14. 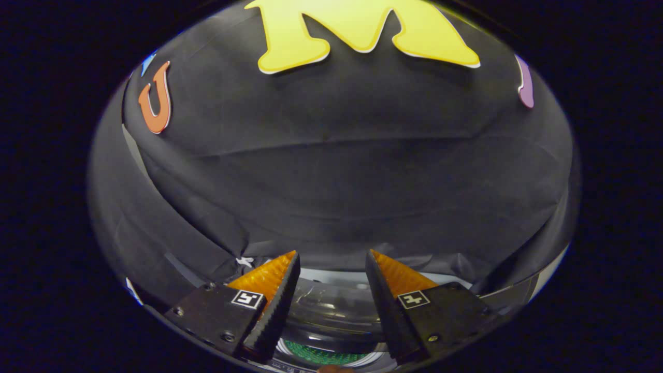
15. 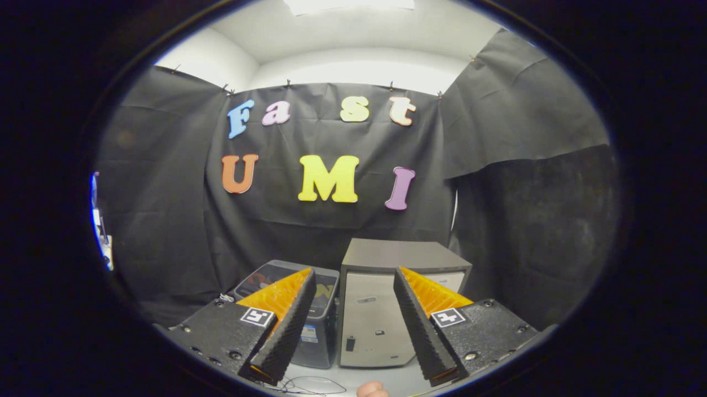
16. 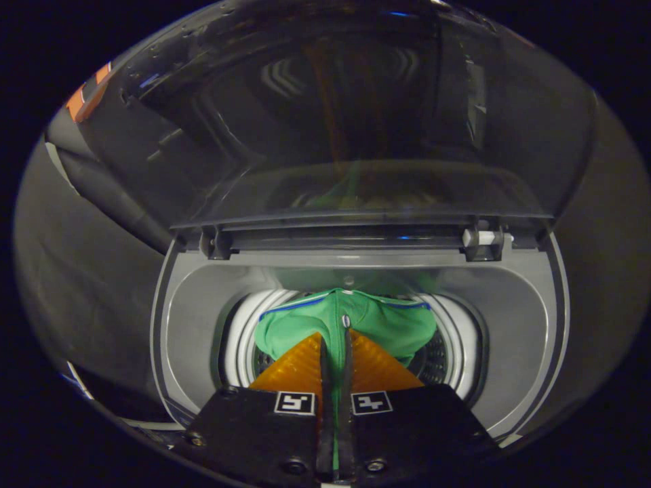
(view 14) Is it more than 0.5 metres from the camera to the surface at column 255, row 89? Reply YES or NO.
NO
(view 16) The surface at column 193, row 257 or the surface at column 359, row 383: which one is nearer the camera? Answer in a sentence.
Of the surface at column 359, row 383 and the surface at column 193, row 257, the one nearer the lens is the surface at column 359, row 383.
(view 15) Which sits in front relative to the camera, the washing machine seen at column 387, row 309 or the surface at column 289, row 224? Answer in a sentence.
Out of the washing machine seen at column 387, row 309 and the surface at column 289, row 224, closest to the camera is the washing machine seen at column 387, row 309.
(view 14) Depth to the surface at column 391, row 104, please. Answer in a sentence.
The image puts the surface at column 391, row 104 at a depth of 0.230 metres.
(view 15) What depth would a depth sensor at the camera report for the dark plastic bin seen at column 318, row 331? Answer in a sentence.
The image puts the dark plastic bin seen at column 318, row 331 at a depth of 0.449 metres.
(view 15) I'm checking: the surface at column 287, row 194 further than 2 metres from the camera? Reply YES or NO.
NO
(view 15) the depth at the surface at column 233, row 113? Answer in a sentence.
The z-distance from the camera to the surface at column 233, row 113 is 0.869 metres.
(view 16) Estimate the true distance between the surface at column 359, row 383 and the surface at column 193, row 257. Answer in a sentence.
The actual distance between the surface at column 359, row 383 and the surface at column 193, row 257 is close to 0.219 metres.
